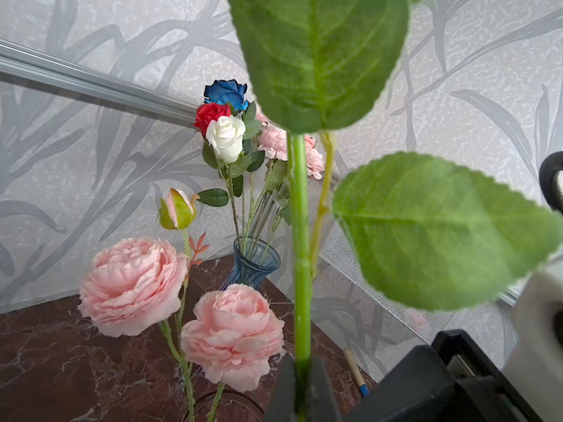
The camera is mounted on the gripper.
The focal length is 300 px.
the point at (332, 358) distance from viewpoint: 30 inches
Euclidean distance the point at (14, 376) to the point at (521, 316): 24 inches
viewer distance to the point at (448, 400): 5 inches
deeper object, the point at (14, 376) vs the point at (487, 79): the point at (487, 79)
